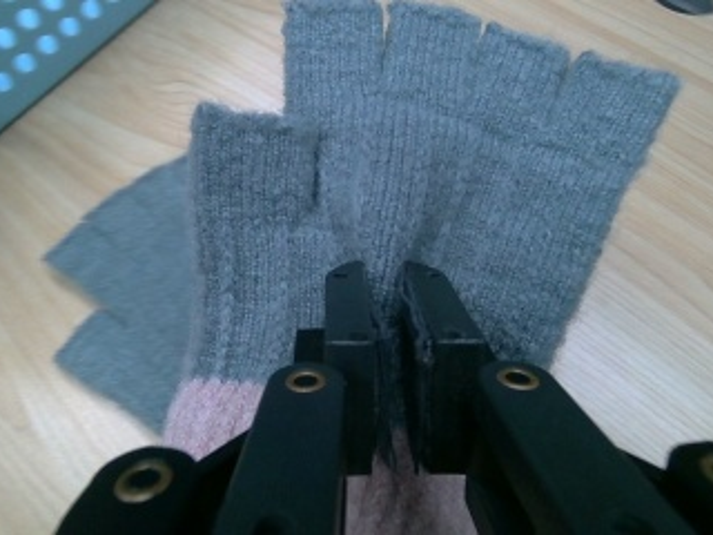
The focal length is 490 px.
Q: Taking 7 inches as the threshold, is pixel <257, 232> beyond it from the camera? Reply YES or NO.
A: NO
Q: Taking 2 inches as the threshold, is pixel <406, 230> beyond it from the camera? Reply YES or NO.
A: YES
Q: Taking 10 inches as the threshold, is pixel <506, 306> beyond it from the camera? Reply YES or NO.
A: NO
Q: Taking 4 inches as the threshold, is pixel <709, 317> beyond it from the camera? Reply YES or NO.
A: YES
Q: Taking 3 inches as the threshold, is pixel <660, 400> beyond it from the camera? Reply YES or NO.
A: YES
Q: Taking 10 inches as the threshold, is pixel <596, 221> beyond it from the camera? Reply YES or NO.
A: NO
